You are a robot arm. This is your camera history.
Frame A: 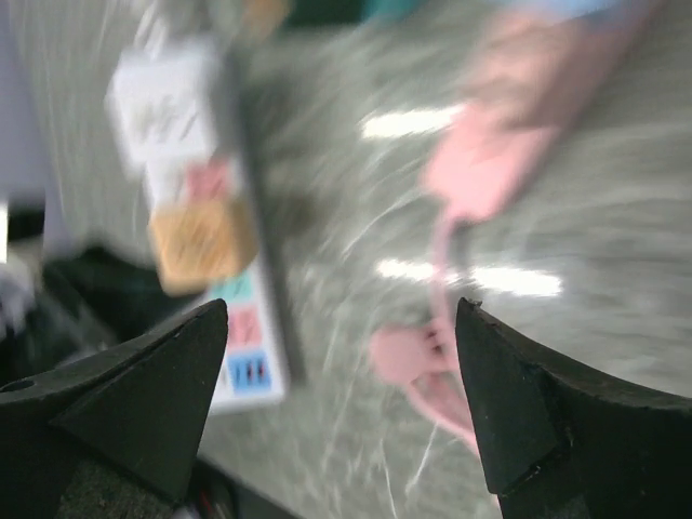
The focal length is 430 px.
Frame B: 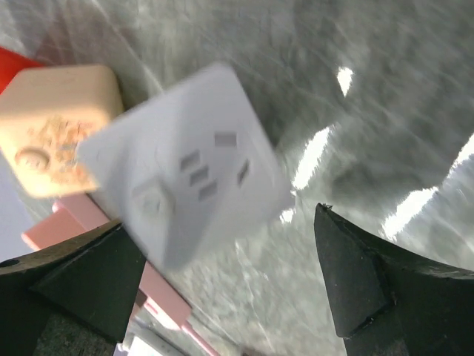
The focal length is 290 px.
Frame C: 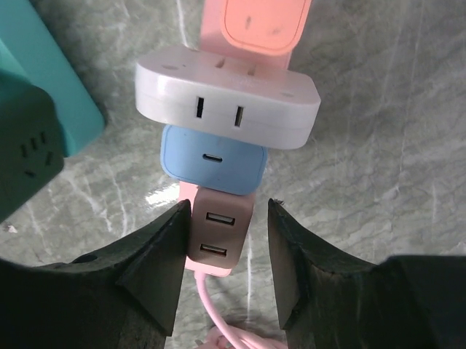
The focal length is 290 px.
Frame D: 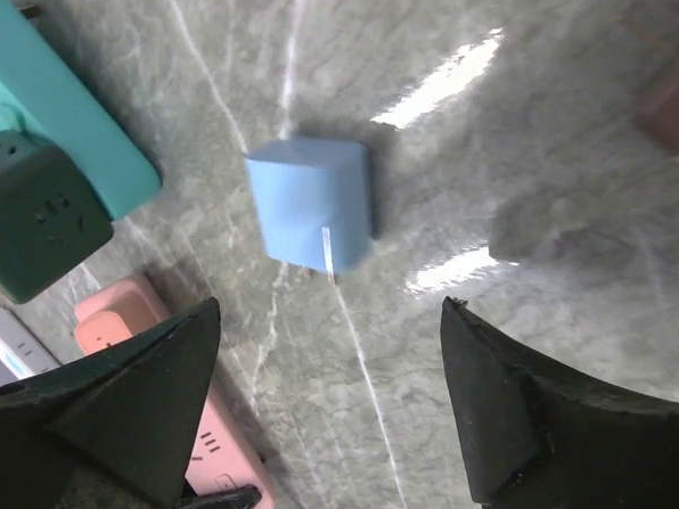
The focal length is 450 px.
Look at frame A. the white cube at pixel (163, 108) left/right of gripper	left
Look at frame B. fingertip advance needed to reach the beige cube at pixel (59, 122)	3 centimeters
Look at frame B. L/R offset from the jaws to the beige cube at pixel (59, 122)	9 centimeters left
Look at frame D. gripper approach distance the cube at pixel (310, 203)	3 centimeters
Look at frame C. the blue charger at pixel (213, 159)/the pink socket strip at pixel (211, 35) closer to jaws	the blue charger
